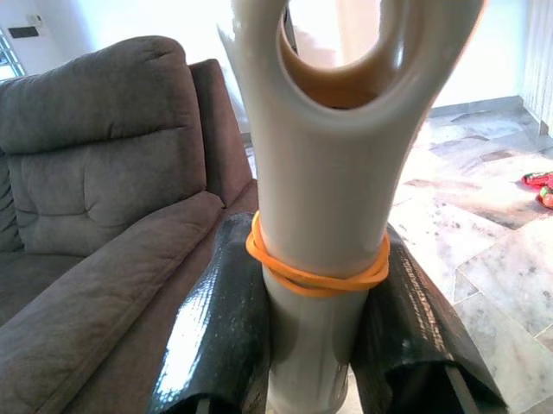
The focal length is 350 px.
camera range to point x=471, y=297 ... 39 inches.
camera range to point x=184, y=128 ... 33 inches.
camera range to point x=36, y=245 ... 39 inches.
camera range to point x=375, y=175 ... 3 inches.
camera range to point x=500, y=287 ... 40 inches.
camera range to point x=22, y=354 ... 19 inches.
